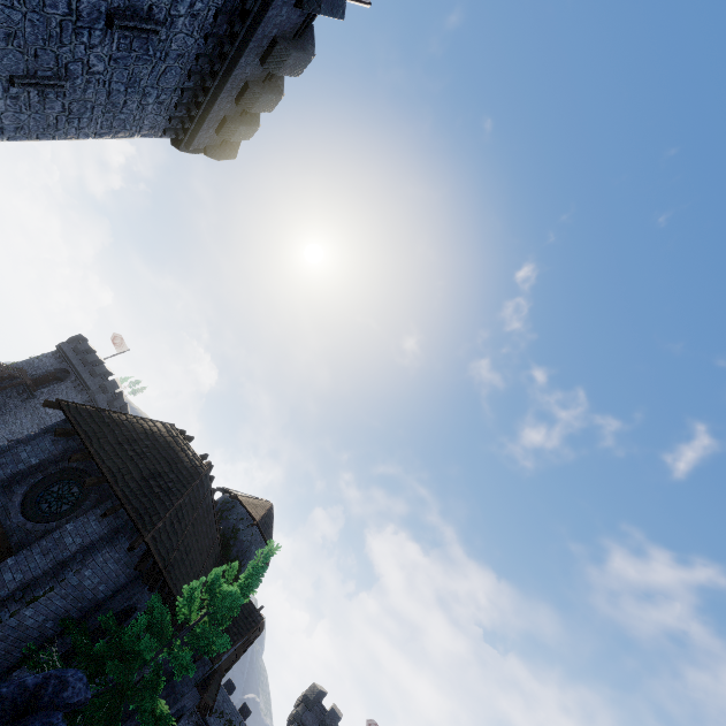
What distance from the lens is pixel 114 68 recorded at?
13.0m

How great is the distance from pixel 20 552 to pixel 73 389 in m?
42.5

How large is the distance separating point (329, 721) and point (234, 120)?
50.9m

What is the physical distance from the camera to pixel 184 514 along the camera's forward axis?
14639mm

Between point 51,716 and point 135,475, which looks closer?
point 51,716

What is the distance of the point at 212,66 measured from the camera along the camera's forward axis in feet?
47.1

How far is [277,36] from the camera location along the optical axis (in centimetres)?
1377

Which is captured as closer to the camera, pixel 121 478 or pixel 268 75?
pixel 121 478

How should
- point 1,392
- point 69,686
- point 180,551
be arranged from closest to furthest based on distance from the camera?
point 69,686 → point 180,551 → point 1,392

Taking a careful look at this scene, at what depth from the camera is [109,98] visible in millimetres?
14362

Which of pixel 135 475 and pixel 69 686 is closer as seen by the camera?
pixel 69 686

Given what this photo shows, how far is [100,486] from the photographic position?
13113 mm

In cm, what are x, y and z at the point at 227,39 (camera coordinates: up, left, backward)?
(1184, 500, -1355)

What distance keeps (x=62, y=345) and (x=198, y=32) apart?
50386 mm

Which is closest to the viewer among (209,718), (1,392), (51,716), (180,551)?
(51,716)

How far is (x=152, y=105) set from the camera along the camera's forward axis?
15.7 metres

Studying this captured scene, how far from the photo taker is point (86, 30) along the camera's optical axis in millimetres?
11268

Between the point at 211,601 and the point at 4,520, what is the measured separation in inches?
286

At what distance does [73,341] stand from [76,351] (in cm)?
248

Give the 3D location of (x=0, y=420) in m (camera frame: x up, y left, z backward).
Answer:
(-6.41, 40.02, -40.58)

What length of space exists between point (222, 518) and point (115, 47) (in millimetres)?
24316

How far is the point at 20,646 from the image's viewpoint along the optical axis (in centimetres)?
1121

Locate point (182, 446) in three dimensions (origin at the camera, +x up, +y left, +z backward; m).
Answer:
(-3.71, 7.94, -16.13)
